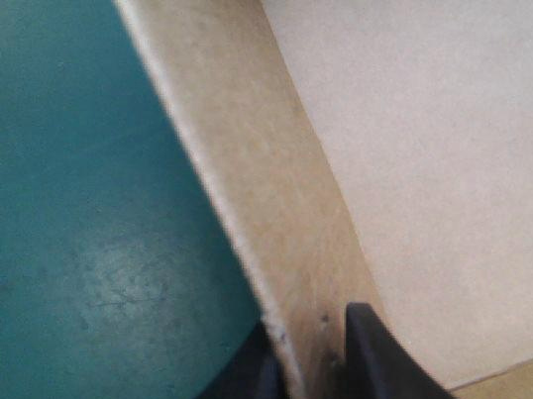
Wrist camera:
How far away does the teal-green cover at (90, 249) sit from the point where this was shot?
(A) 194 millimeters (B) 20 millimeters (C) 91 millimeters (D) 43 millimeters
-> (A)
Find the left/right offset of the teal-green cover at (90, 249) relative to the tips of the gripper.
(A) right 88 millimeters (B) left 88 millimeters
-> (B)
